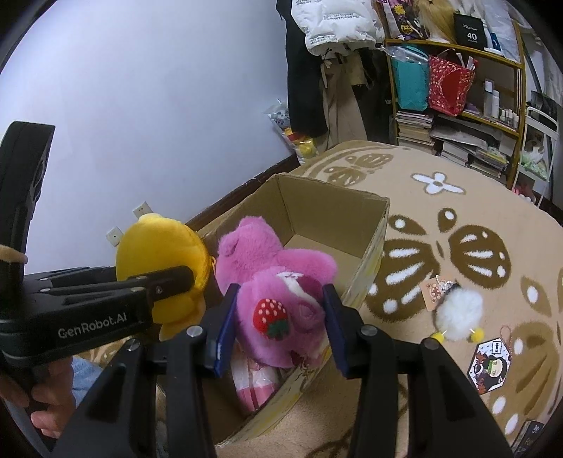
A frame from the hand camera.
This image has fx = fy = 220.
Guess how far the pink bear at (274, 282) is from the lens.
It's roughly 4.1in from the lens.
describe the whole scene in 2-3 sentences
A black two-fingered gripper is at a pink plush toy in an open brown box, with a yellow plush by the box's left side. The box sits on a beige patterned cover, where a small white plush and a few small flat items lie to the right. Behind are a white wall, hanging clothes and a shelf with bags, bottles and stacked papers.
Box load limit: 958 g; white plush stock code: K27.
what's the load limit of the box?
958 g
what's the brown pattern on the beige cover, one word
Floral
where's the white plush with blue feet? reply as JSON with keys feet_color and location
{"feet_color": "yellow, not blue", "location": "on the beige patterned cover, right of the box"}
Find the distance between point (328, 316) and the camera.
Roughly 3.7in from the viewpoint.
